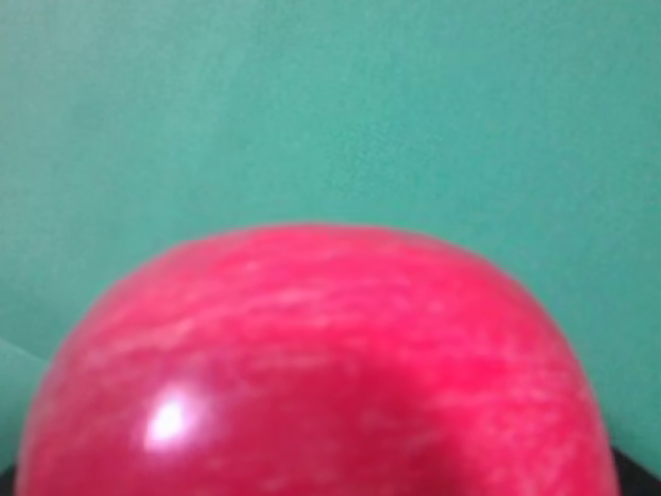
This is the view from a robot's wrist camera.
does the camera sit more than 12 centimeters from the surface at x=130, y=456 nope
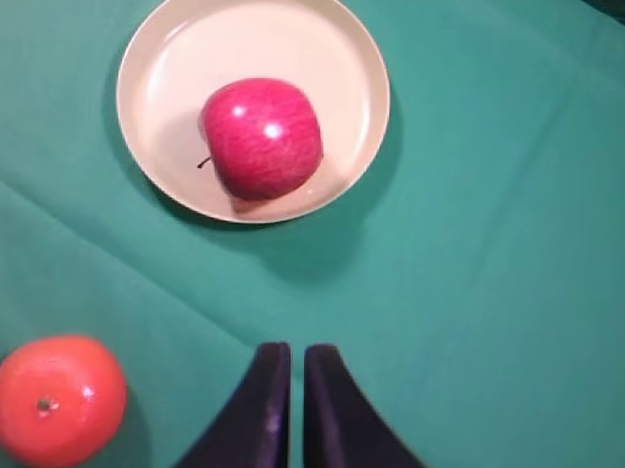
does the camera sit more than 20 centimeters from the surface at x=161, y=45 yep
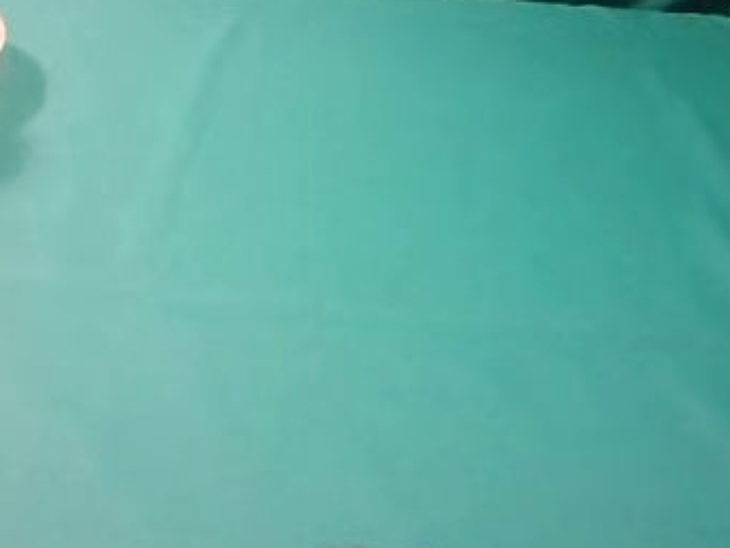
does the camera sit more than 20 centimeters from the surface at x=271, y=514 yep
